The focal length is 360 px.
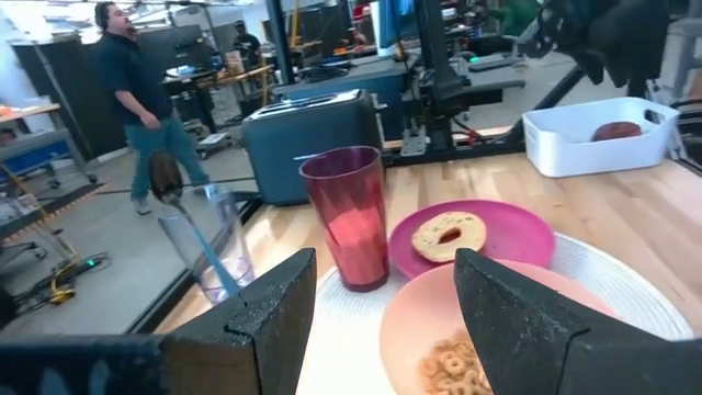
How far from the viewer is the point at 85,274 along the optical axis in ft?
7.53

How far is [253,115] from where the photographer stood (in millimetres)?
638

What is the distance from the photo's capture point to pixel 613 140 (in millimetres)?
538

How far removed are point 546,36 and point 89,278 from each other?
272.8 cm

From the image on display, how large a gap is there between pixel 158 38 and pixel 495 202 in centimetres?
439.9

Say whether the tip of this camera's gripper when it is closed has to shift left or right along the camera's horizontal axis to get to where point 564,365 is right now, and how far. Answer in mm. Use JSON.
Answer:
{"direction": "right", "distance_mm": 25}

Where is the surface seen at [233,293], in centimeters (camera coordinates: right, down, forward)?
(-14.7, 11.2, 42.9)

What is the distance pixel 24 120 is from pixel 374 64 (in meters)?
4.09

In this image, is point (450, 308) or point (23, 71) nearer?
point (450, 308)

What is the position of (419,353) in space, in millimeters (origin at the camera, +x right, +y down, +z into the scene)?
(57, 134, 310)

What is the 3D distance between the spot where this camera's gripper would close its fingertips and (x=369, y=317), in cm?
30.0

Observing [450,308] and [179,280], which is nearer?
[450,308]

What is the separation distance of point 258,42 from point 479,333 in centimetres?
531.4

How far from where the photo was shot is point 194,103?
14.145ft

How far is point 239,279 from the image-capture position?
430 mm

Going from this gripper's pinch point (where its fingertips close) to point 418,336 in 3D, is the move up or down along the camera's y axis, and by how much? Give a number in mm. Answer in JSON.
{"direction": "down", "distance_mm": 101}

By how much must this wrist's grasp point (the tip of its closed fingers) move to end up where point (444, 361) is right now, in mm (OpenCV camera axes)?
(66, 116, 187)

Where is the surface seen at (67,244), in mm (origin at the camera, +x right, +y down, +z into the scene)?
(-2154, 326, 2641)

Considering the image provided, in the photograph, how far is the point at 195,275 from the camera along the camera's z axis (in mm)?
413

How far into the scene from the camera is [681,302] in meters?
0.33

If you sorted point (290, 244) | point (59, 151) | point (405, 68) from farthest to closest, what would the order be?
1. point (59, 151)
2. point (405, 68)
3. point (290, 244)

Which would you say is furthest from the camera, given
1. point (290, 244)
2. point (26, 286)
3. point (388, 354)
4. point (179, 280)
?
point (26, 286)

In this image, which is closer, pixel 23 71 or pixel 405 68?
pixel 405 68

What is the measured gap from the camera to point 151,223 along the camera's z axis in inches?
111.45

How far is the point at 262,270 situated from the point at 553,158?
49.0 centimetres

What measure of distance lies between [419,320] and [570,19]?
400 mm

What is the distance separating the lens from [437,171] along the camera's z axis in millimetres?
700
